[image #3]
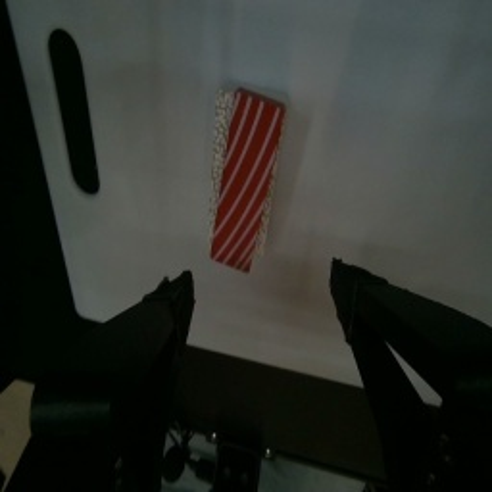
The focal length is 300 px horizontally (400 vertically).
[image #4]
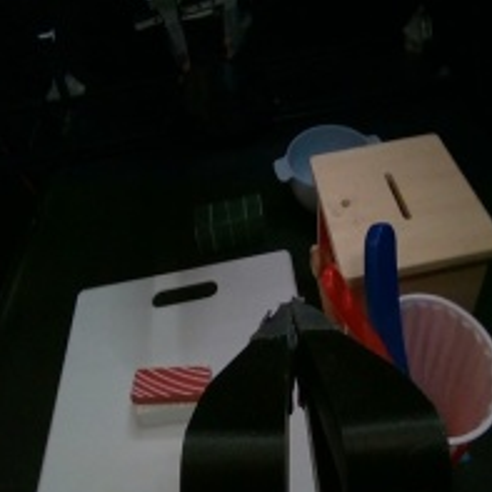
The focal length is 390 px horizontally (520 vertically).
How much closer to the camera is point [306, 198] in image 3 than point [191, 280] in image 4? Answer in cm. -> 32.1 centimeters.
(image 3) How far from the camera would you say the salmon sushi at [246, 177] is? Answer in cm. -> 16.9 centimeters.
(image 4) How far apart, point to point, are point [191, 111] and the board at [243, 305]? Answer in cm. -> 34.0 centimeters.
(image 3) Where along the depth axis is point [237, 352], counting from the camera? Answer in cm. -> 27.7 centimeters.
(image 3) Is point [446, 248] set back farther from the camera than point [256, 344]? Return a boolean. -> False
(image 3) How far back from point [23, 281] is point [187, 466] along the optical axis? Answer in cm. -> 5.7 centimeters.
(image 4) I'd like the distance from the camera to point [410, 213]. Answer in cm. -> 36.5 centimeters.
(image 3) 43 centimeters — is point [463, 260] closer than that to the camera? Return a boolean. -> True
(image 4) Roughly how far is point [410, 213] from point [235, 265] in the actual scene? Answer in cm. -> 23.8 centimeters.
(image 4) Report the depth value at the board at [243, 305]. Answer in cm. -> 48.0 centimeters.
